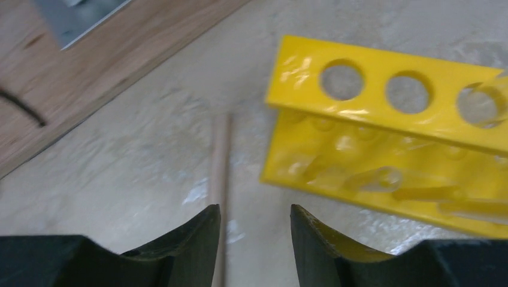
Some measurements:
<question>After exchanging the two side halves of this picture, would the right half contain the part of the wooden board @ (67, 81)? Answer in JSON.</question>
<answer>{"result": "yes"}</answer>
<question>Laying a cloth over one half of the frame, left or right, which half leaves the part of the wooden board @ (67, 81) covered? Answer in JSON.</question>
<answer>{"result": "left"}</answer>
